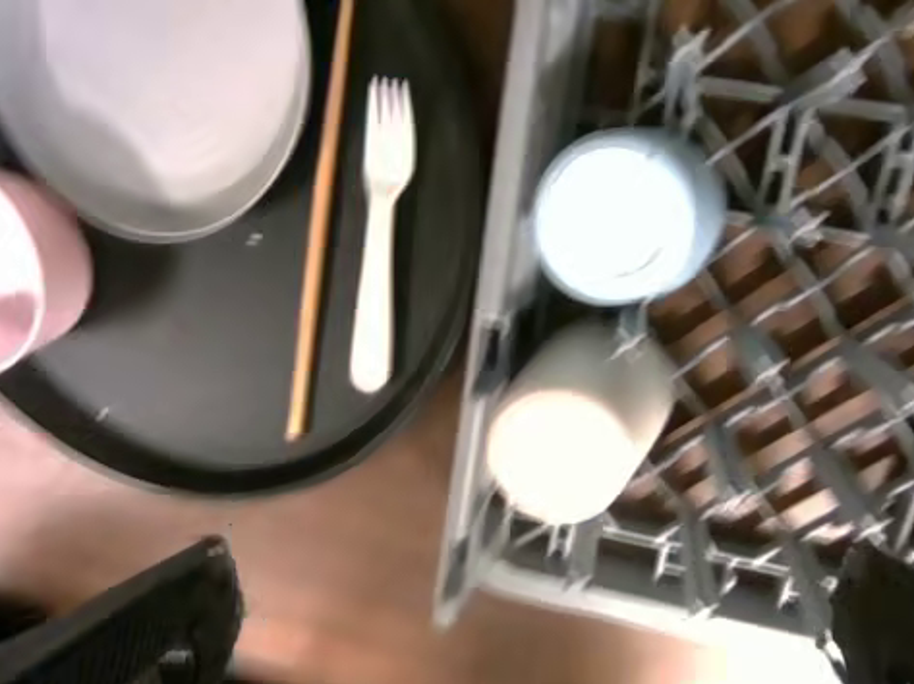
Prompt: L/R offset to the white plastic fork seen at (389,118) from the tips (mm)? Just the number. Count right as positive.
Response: -75

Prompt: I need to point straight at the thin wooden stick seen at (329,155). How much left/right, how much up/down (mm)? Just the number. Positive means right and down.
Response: -110, -26

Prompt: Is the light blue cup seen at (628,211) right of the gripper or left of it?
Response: right

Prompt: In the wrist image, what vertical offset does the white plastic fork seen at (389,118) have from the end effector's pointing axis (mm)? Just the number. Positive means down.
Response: -44

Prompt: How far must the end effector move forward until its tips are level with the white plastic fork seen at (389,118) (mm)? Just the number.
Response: 261

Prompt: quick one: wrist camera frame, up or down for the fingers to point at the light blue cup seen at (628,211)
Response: up

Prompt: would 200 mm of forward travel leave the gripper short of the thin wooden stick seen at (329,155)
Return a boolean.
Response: True

